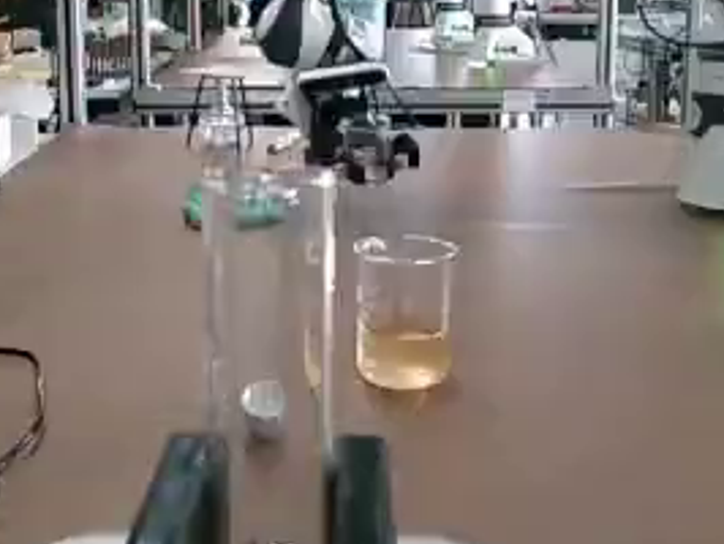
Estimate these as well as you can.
Q: which is deeper the surface at [502, 137] or the surface at [25, 534]
A: surface at [502, 137]
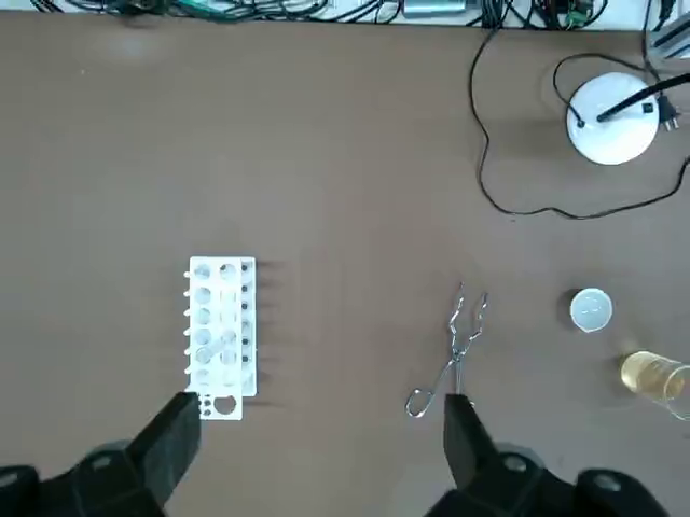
Q: which is deeper the surface at [648, 420] or the white plastic test-tube rack located at [222, 337]
A: surface at [648, 420]
